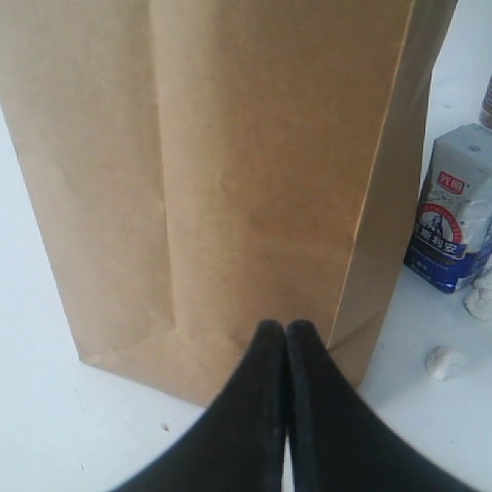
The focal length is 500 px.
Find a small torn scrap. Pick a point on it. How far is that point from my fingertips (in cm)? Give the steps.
Where the fingertips would meet: pixel (284, 357), depth ~ 12.0 cm
Small torn scrap: pixel (444, 361), depth ~ 28.5 cm
Ahead = object depth - fingertip depth = 28.5 - 12.0 = 16.5 cm
Right of the fingertips ~ 9.2 cm
Down from the fingertips ~ 4.6 cm
Straight-line distance = sqrt(ahead**2 + right**2 + down**2) = sqrt(16.5**2 + 9.2**2 + 4.6**2) = 19.4 cm
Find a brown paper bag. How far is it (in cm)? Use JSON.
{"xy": [232, 142], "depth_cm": 16.1}
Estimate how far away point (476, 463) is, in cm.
24.9
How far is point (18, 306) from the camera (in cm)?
31.5
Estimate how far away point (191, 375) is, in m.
0.255
